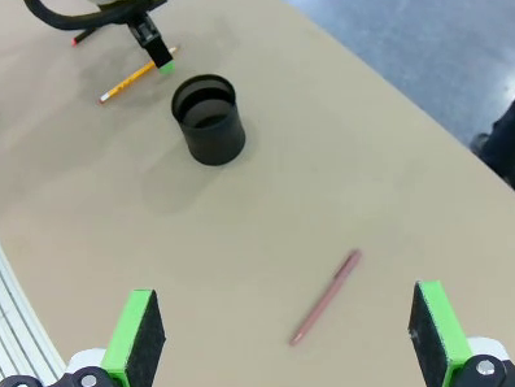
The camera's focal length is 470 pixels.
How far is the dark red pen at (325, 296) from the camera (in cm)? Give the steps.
True size ≈ 14.2 cm
Edges: (292, 346), (358, 249)
Size in pixels = sqrt((358 - 292)^2 + (346 - 249)^2) = 117 px
Depth = focal length * true size / size in pixels = 470 * 14.2 / 117 = 57.0 cm
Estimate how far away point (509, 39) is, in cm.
191.6
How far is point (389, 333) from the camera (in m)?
0.525
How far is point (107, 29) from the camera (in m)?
0.774
